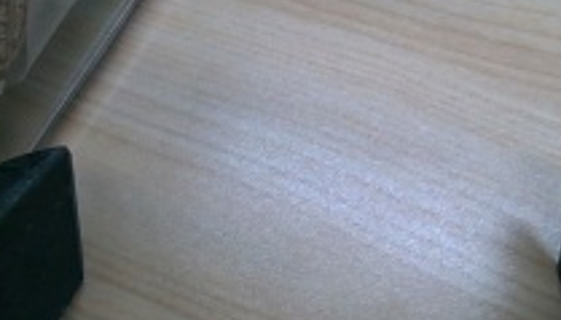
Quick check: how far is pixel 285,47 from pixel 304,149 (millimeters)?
23
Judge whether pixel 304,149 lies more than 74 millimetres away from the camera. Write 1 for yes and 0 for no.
1
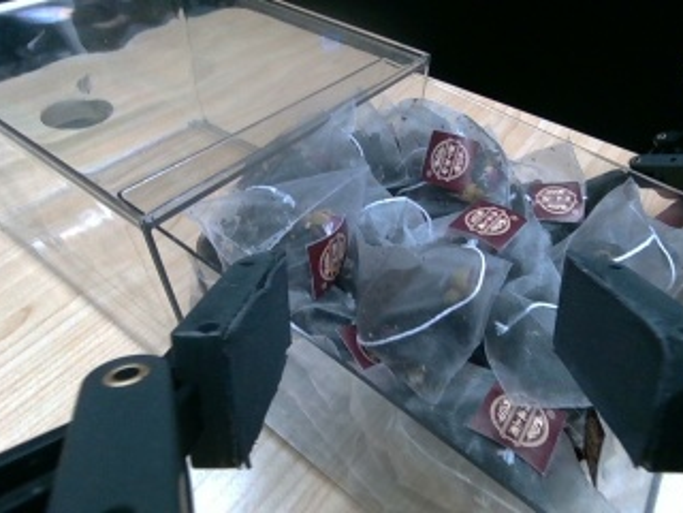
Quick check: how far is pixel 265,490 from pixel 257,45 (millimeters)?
236
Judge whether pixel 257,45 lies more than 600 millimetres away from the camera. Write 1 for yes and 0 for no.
0
